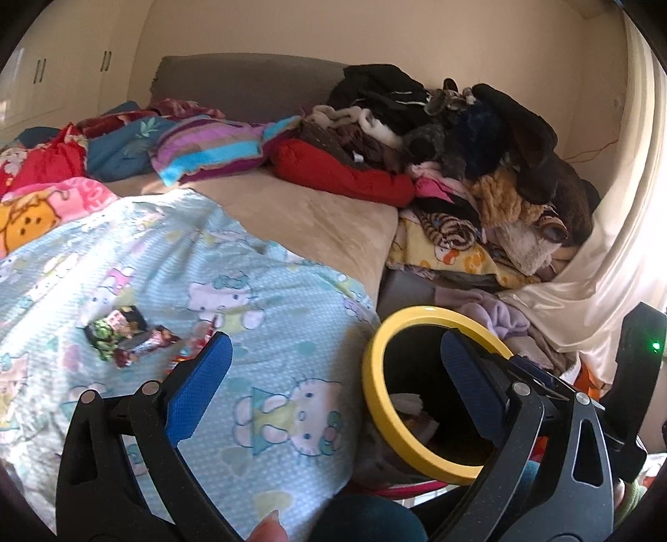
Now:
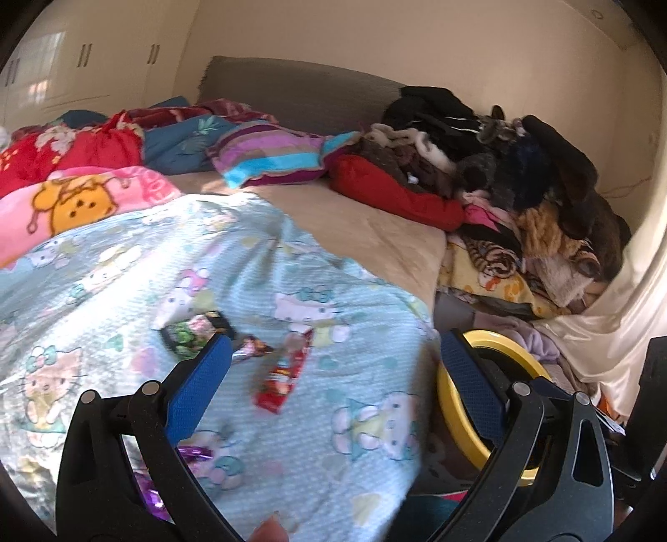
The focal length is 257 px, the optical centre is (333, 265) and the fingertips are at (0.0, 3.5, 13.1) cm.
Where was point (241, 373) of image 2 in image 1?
[147, 364]
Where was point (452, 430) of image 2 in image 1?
[375, 419]
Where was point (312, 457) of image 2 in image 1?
[213, 449]
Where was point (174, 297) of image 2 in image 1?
[97, 296]
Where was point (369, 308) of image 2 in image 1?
[287, 290]
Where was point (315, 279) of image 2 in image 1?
[233, 266]
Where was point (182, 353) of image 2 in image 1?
[102, 348]
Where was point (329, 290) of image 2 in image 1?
[245, 276]
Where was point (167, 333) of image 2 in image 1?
[89, 330]
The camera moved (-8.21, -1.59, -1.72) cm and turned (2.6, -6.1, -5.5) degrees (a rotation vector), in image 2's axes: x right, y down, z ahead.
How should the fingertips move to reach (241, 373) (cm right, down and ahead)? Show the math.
Same point in image 1: (147, 364)
Lens distortion: too large to triangulate
Depth ≈ 23.2 cm
Right of the camera ≈ -9.3 cm
Down from the camera ≈ 10.9 cm
Offset = (right, down, depth) - fingertips = (-9.3, 10.9, 23.2) - (0.0, 3.5, 13.1) = (-9.3, 7.4, 10.1) cm
Would the fingertips close on that exact spot? no
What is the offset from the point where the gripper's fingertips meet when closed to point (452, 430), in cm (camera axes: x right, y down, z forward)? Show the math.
Same point in image 1: (375, 419)
Lens distortion: too large to triangulate
Depth ≈ 21.8 cm
Right of the camera ≈ 13.2 cm
Down from the camera ≈ 18.2 cm
Offset = (right, down, depth) - fingertips = (13.2, 18.2, 21.8) - (0.0, 3.5, 13.1) = (13.2, 14.7, 8.7) cm
Would the fingertips close on that exact spot? no
